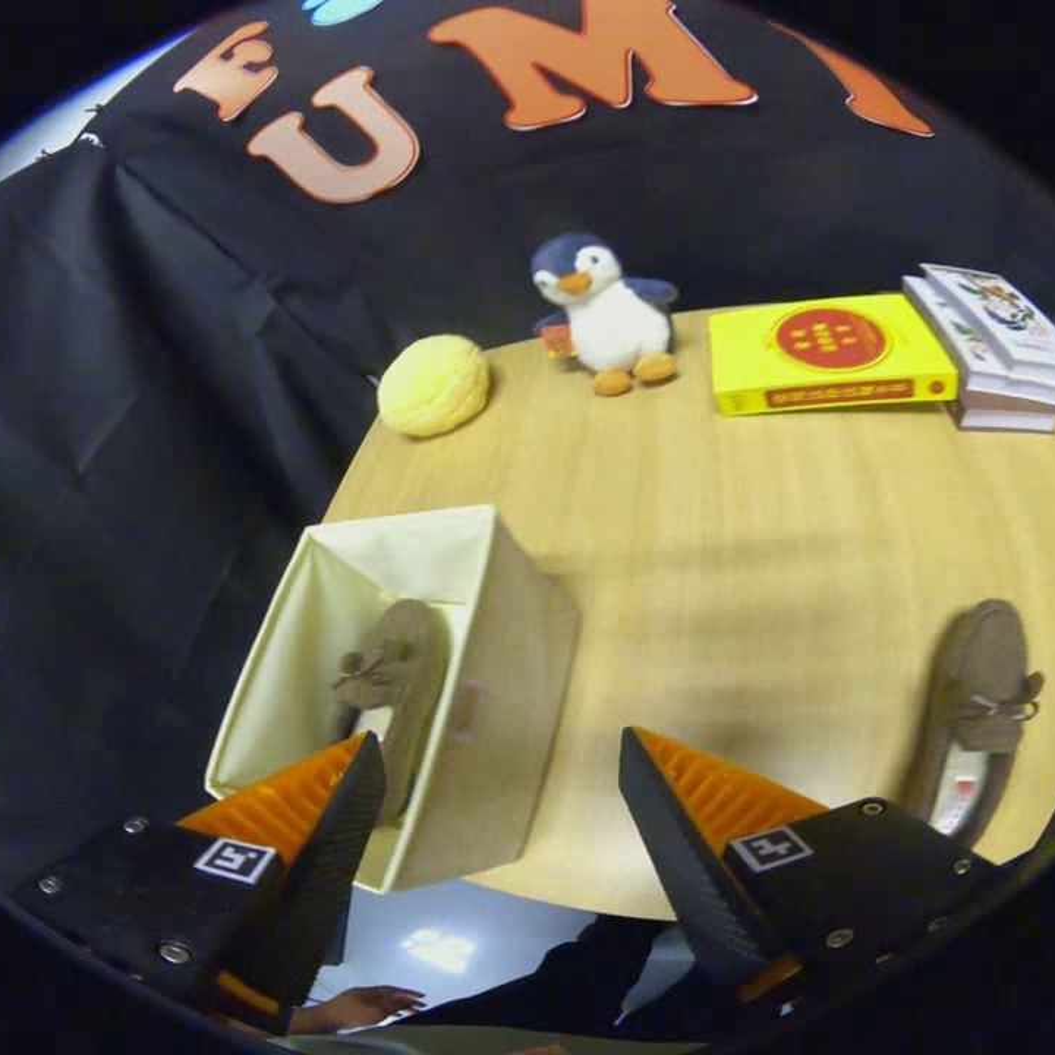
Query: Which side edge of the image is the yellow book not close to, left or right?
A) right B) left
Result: B)
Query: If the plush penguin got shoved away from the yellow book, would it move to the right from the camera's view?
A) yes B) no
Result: B)
